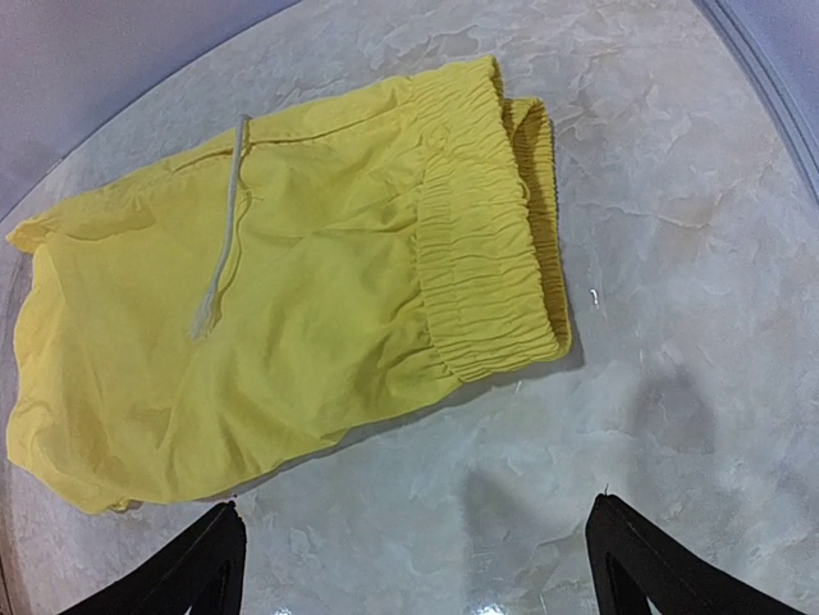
1. What would it take, sideways and vertically, for the arm to point at the yellow shorts at pixel (x=393, y=276) (inches)? Round it. Use signs: + is right and up.
[0, 1]
2. How far ahead of the fingertips is the yellow shorts at pixel (x=393, y=276), measured along the gripper's pointing direction (inches)? Round it.
4
